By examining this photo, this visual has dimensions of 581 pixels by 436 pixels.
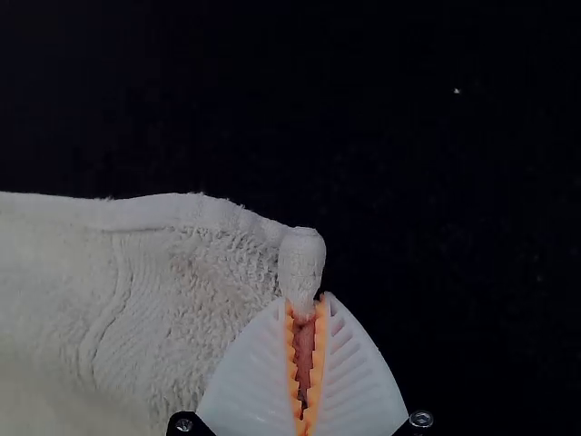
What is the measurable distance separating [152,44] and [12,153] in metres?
0.133

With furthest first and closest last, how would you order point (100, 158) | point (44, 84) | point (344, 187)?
point (44, 84) > point (100, 158) > point (344, 187)

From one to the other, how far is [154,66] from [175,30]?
0.033 meters

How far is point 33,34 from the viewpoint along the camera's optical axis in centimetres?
38.8

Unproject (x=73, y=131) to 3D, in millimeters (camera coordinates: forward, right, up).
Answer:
(294, -146, 63)

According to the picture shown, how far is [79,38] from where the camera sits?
345mm

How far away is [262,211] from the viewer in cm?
22.7

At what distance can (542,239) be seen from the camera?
0.184 m

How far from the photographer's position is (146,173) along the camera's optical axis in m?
0.257

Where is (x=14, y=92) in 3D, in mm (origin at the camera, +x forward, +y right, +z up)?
(350, -244, 116)

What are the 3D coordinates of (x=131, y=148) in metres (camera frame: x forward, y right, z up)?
(0.269, -0.094, 0.045)

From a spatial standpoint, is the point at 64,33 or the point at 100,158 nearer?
the point at 100,158

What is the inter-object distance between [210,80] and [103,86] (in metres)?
0.088

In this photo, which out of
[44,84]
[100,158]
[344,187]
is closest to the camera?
[344,187]

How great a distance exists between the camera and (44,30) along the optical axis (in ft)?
1.251

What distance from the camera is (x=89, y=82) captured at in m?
0.312

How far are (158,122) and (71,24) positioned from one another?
193 millimetres

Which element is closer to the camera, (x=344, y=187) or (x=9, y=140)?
(x=344, y=187)

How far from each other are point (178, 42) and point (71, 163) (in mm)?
104

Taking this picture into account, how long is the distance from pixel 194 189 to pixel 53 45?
24.3 cm

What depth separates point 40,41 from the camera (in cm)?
37.3

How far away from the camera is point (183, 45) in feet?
0.965

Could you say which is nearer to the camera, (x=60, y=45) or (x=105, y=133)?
(x=105, y=133)
